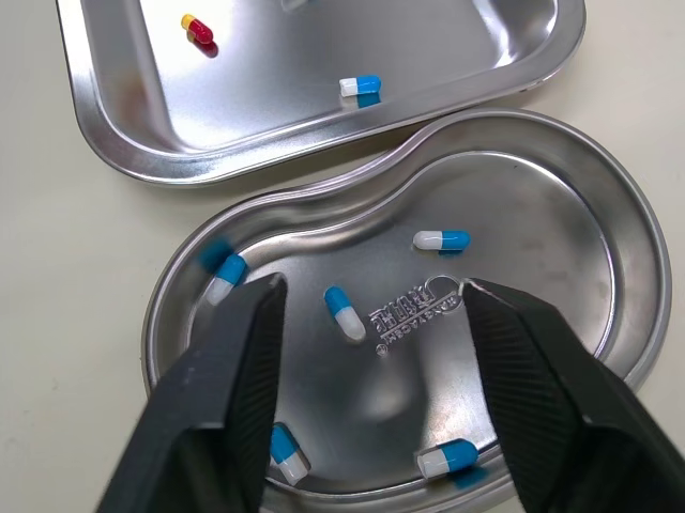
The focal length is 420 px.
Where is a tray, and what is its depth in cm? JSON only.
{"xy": [174, 112], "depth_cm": 18.5}
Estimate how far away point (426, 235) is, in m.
0.159
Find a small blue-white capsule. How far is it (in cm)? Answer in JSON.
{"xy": [340, 309], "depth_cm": 15.2}
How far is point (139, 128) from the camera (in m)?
0.166
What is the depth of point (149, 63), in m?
0.192
